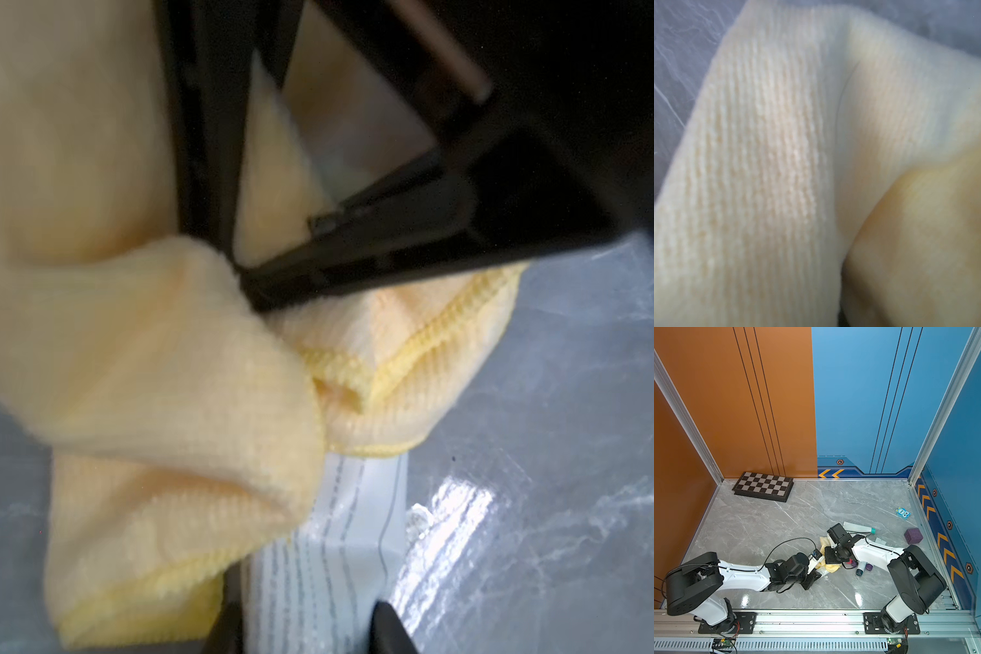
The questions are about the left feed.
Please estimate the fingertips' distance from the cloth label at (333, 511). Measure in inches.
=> 1.1 in.
